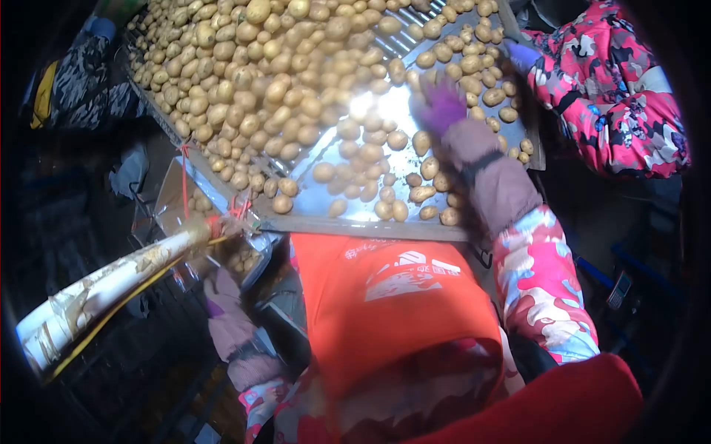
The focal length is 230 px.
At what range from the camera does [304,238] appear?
22.05 inches

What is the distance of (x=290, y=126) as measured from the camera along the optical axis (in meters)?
0.457

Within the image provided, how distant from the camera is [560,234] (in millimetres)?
218

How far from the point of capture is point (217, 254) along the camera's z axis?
2.156 ft

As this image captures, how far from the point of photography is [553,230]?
0.739ft

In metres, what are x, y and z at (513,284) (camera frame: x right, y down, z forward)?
(0.205, 0.075, 0.225)

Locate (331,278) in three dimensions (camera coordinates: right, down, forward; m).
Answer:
(-0.039, 0.115, 0.482)

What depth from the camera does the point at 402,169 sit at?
19.60 inches

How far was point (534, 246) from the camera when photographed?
0.230 meters

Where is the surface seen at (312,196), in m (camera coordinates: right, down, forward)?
(-0.089, -0.069, 0.536)

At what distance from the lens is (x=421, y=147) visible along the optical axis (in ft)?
1.596

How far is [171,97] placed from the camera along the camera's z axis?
37.5 cm
